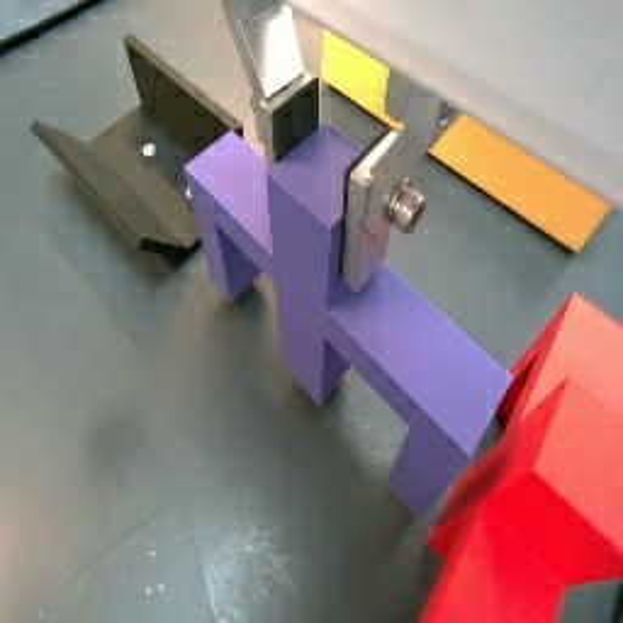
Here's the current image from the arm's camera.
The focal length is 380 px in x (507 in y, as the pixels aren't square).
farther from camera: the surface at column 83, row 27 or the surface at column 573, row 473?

The surface at column 83, row 27.

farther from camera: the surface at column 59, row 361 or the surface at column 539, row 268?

The surface at column 539, row 268.

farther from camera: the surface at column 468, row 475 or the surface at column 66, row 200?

The surface at column 66, row 200.

